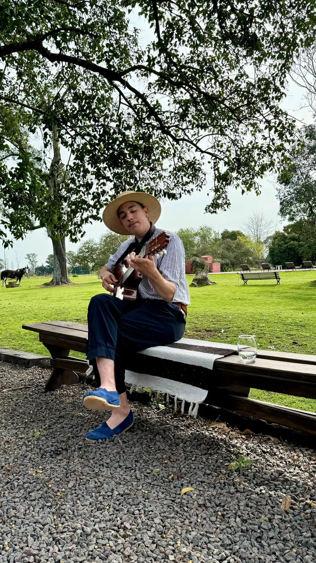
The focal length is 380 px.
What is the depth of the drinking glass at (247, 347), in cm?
245.9
